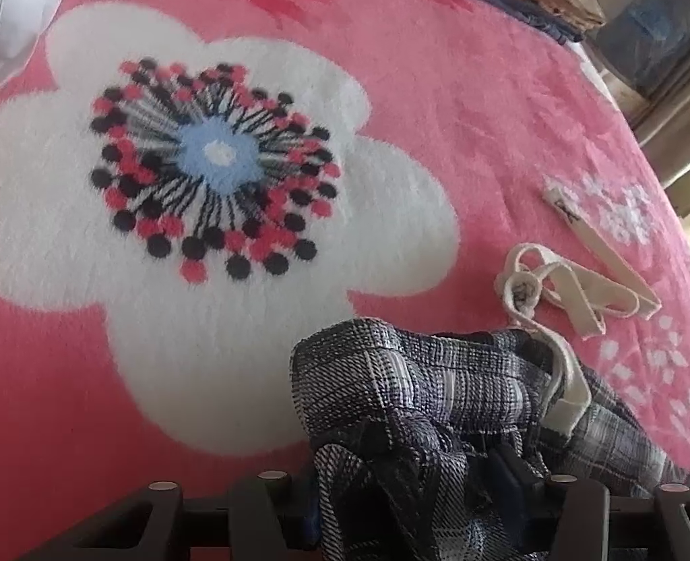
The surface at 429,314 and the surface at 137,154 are 15.2 cm apart.
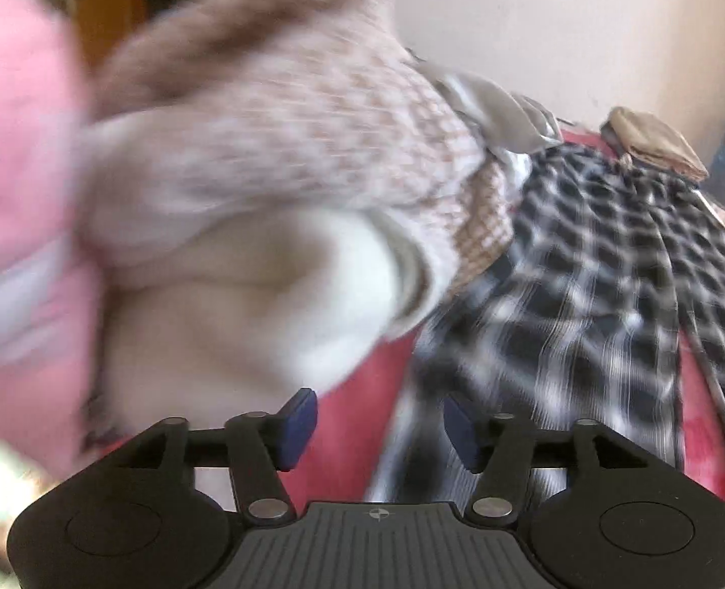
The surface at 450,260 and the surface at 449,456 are 13.5 cm apart.
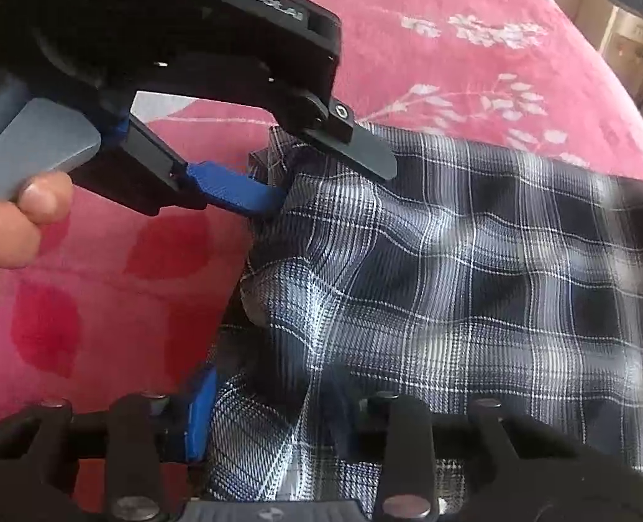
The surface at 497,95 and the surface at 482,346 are 22.7 cm apart.
